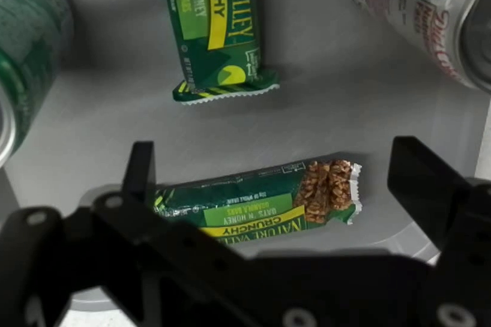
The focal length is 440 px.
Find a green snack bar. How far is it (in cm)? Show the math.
Pixel: (280, 200)
Endpoints: (254, 171), (265, 237)
Span in pixels = √((265 - 254)² + (237 - 171)²) = 67 px
Physical span ≈ 4.2 cm
Depth = focal length × physical span / span in pixels = 440 × 4.2 / 67 = 27.6 cm
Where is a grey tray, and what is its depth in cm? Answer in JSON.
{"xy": [366, 93], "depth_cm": 25.4}
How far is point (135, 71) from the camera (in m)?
0.245
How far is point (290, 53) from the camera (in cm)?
24.2
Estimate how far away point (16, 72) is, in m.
0.142
